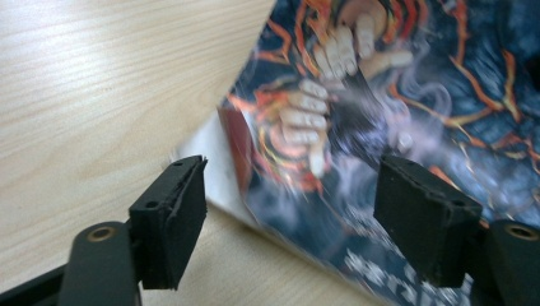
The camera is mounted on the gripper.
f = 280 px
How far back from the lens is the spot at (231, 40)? 211mm
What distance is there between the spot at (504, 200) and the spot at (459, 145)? 37mm
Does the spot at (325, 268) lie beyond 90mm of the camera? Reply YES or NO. YES
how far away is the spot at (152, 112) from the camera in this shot 162mm
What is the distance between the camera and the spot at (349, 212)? 137mm
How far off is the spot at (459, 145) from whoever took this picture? 156mm
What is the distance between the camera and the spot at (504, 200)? 148mm
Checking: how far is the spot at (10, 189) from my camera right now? 126mm
